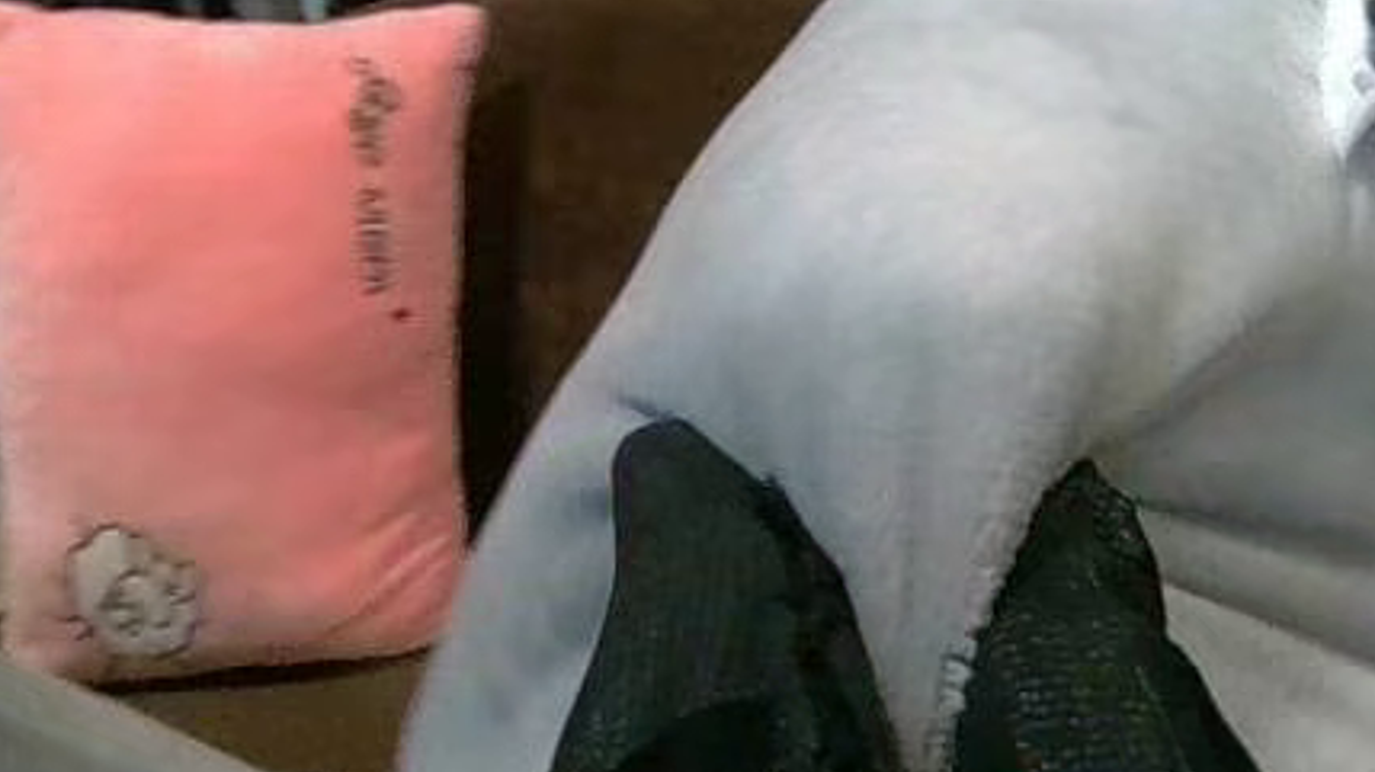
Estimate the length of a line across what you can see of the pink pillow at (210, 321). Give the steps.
Actual size ~ 35.0 cm
Opposite edges: (206, 669), (214, 22)
Apparent size = sqrt((214 - 206)**2 + (669 - 22)**2) = 647 px
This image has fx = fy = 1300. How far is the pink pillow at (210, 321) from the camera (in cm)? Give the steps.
Distance = focal length * actual size / apparent size = 1300 * 35.0 / 647 = 70.3 cm
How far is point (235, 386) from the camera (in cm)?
67.0
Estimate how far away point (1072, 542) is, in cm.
6.6
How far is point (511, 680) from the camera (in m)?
0.12
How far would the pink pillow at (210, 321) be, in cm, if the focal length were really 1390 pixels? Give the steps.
Distance = focal length * actual size / apparent size = 1390 * 35.0 / 647 = 75.2 cm
